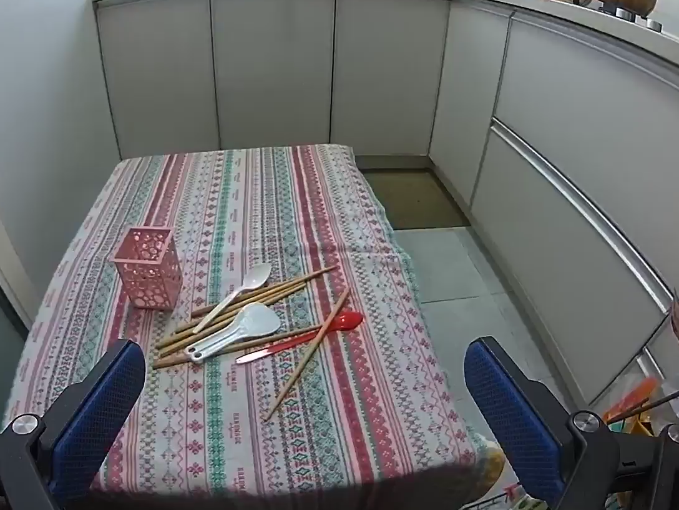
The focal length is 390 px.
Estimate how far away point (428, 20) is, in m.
1.153
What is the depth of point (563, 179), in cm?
71.6
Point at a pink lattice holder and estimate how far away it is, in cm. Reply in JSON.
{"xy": [146, 244], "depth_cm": 54.5}
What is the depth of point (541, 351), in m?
0.837
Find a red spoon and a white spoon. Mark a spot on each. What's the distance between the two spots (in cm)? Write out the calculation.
Red spoon: pixel (347, 320), depth ≈ 53.6 cm
White spoon: pixel (257, 320), depth ≈ 52.8 cm
Gap across the image ≈ 12.7 cm
Depth gap = 53.6 - 52.8 = 0.8 cm
Total distance = sqrt(gap across the image^2 + depth gap^2) = sqrt(12.7^2 + 0.8^2) = 12.7 cm
